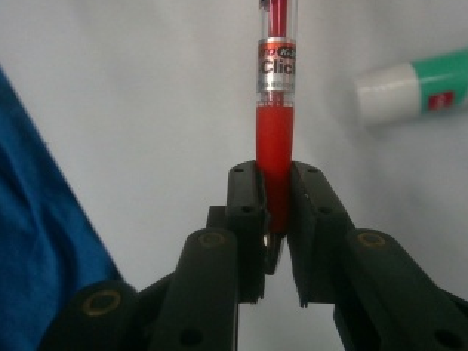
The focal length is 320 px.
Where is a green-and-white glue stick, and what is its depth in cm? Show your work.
Position in the image: (459, 79)
Opposite edges: (453, 53), (465, 103)
Size in pixels = √((465 − 453)² + (103 − 53)²) = 51 px
True size ≈ 2.2 cm
Distance from the camera = focal length × true size / size in pixels = 320 × 2.2 / 51 = 13.8 cm
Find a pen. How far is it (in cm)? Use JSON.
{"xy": [277, 43], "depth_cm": 8.2}
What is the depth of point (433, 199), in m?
0.163
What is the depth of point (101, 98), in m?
0.209
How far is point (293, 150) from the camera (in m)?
0.179
